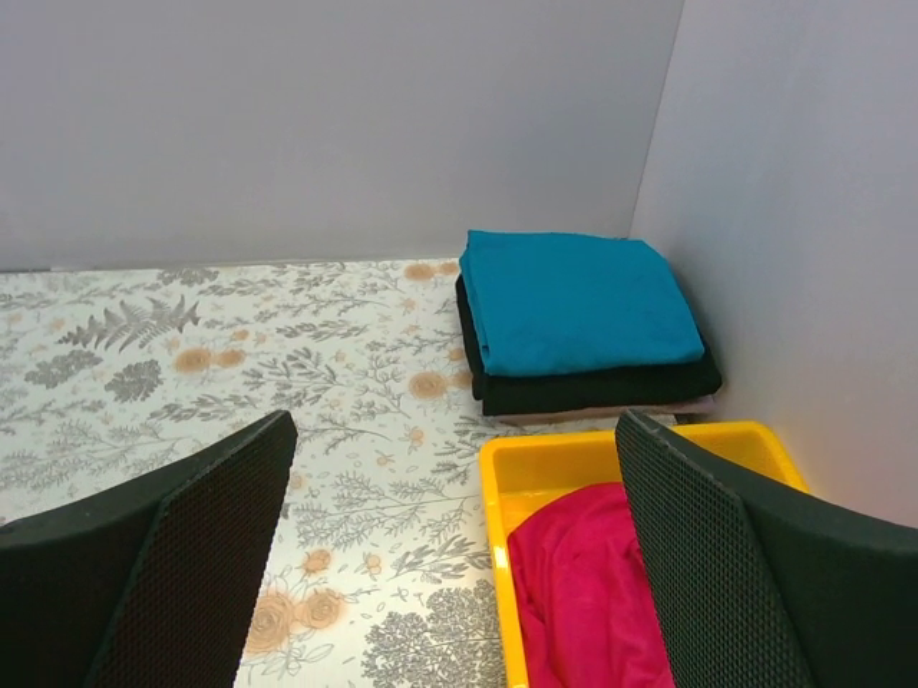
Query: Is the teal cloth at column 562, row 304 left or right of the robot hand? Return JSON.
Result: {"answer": "right"}
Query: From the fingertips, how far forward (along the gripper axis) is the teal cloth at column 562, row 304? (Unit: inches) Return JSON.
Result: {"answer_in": 12.0}
